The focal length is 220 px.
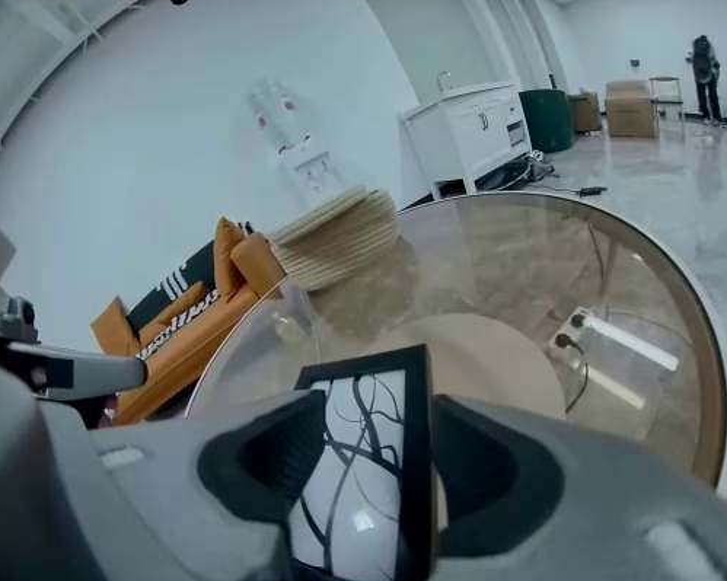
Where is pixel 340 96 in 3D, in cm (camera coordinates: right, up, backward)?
(-18.8, 142.4, -129.7)

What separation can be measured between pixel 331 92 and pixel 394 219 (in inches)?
65.14

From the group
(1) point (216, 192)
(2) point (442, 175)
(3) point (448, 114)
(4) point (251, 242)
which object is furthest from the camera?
(2) point (442, 175)

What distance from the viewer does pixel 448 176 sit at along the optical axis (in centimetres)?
154.4

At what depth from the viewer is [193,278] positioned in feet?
4.47

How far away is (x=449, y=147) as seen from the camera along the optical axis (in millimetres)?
1341

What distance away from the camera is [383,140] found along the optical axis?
1.53m

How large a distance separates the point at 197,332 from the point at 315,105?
5.327ft

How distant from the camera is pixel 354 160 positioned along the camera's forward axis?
152.4 centimetres

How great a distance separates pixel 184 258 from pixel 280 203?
0.81 m

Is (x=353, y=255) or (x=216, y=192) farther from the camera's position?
(x=216, y=192)

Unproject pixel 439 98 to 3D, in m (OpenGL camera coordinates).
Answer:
(0.482, 1.254, -1.101)

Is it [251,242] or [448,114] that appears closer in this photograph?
[251,242]

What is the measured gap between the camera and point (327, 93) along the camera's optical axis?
126.0cm

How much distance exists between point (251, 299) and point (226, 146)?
3.641ft

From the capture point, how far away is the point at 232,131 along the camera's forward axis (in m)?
1.17

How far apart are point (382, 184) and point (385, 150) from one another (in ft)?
0.90

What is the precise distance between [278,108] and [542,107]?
2.37 meters

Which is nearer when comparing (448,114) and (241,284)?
(241,284)

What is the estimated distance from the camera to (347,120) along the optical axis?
1.38 metres

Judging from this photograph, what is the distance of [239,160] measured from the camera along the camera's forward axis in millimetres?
1259

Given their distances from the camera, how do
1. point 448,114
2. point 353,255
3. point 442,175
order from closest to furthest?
point 353,255 → point 448,114 → point 442,175

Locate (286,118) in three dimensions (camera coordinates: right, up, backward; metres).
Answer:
(-0.476, 1.027, -1.082)
